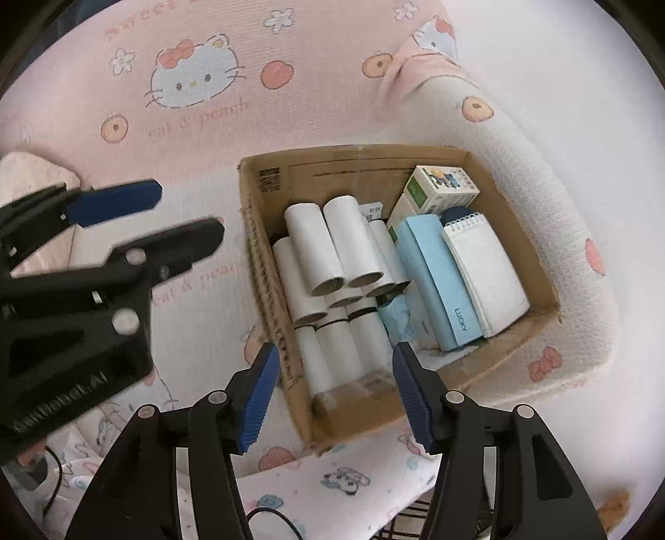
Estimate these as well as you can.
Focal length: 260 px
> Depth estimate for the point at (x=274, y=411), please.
Estimated at 11.7 inches.
